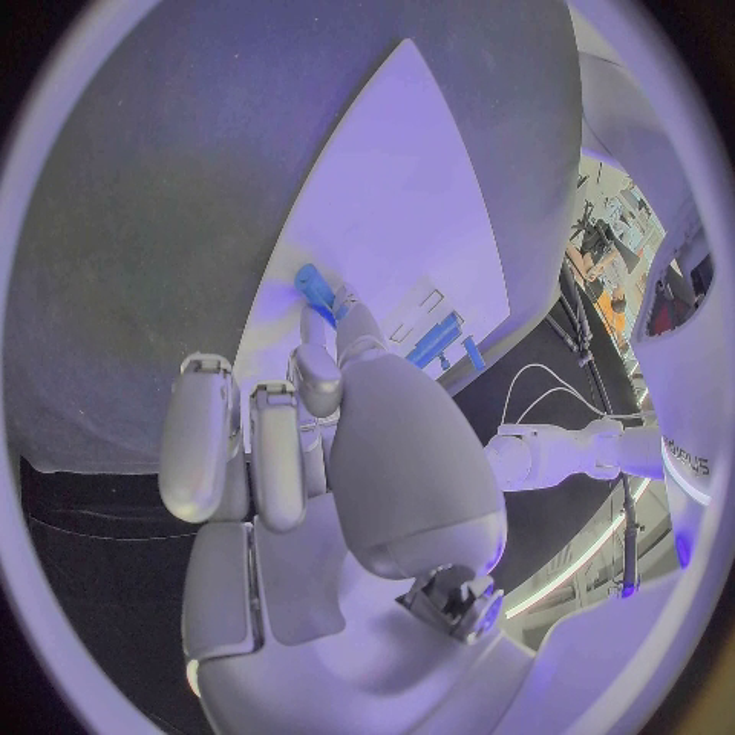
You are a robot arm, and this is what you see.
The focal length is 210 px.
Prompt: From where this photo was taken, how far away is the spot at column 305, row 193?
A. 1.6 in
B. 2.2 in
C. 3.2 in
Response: C.

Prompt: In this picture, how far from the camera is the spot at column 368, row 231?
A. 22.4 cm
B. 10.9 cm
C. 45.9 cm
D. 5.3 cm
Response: B.

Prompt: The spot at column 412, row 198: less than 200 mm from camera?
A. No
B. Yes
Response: B.

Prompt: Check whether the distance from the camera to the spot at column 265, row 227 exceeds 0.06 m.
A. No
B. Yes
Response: B.

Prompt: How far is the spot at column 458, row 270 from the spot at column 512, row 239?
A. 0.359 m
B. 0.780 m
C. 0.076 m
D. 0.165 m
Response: C.

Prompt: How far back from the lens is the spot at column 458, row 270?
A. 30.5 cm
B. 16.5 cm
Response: B.

